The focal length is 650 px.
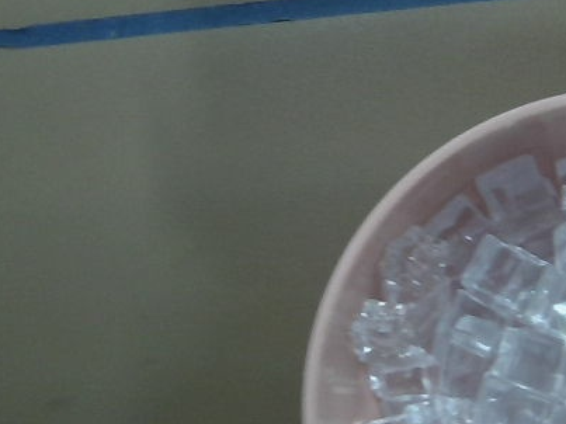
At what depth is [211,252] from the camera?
0.304 meters

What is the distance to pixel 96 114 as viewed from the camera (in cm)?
31.1

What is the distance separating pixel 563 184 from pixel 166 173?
0.174m

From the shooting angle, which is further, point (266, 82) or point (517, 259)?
point (266, 82)

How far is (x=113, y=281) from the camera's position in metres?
0.311

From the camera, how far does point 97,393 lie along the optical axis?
0.311 metres

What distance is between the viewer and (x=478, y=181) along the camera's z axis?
24.4 centimetres

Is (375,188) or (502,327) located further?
(375,188)

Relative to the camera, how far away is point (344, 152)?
296 millimetres

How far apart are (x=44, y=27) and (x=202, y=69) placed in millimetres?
77

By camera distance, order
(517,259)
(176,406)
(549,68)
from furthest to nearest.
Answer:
(176,406) > (549,68) > (517,259)

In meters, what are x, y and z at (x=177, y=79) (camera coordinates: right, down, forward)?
(-0.048, -0.061, 0.306)

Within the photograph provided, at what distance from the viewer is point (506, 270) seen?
23.4 cm

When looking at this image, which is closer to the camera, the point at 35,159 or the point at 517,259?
the point at 517,259

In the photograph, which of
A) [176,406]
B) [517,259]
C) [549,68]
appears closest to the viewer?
[517,259]

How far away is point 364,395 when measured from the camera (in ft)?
0.811

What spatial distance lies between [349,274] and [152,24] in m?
0.170

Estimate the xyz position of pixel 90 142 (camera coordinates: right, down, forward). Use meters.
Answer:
(-0.089, -0.032, 0.312)

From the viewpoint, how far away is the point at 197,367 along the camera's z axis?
30.5 cm

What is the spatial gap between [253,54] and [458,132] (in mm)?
100

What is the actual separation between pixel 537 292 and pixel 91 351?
20.4cm

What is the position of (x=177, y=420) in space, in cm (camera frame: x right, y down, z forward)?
(-5.0, 9.8, 30.6)

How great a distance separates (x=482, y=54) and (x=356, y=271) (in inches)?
5.37
